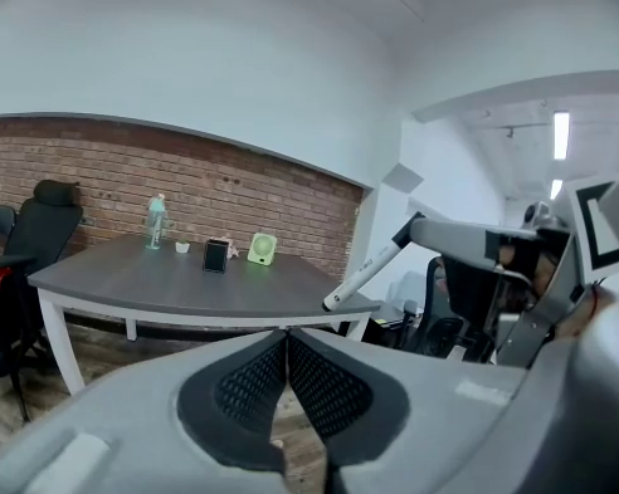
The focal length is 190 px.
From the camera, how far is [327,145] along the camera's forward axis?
4.188 feet

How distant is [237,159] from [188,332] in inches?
52.83

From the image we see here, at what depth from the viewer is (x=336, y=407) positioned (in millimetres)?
71

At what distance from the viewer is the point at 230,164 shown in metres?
1.121

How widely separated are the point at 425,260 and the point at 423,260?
0.059 meters

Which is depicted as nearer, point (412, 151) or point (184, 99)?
point (184, 99)

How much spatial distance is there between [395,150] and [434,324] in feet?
4.216

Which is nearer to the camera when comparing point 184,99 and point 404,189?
point 184,99

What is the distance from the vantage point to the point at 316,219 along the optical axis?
1509 mm

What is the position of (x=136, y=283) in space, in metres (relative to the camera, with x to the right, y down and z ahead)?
(-0.522, 0.119, 0.444)

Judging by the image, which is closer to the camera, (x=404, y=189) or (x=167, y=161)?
(x=167, y=161)

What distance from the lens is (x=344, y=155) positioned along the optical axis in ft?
4.457

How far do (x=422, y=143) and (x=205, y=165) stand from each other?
70.57 inches

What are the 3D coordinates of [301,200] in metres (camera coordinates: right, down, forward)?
(-0.060, -0.356, 1.417)

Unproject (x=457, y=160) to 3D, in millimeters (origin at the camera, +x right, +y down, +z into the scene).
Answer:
(2177, -1224, 2257)

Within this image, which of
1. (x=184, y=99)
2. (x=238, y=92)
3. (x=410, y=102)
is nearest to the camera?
(x=184, y=99)

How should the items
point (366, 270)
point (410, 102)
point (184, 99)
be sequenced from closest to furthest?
1. point (366, 270)
2. point (184, 99)
3. point (410, 102)

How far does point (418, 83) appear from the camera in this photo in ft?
4.268

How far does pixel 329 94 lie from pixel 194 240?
4.754 ft

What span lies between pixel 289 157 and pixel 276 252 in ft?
2.245

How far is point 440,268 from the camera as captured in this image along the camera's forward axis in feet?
2.679

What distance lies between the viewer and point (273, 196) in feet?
4.295

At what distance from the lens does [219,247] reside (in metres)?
0.719
